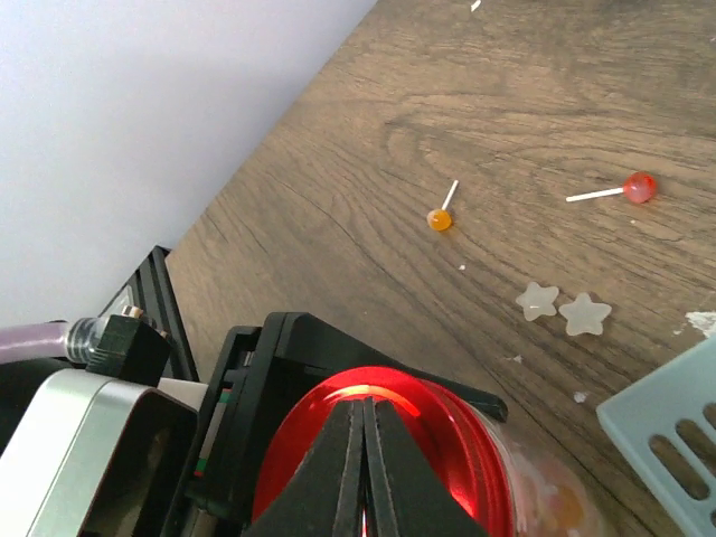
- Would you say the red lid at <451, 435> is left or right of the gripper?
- Right, no doubt.
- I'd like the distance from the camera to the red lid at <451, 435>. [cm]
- I'd estimate 9.1 centimetres.
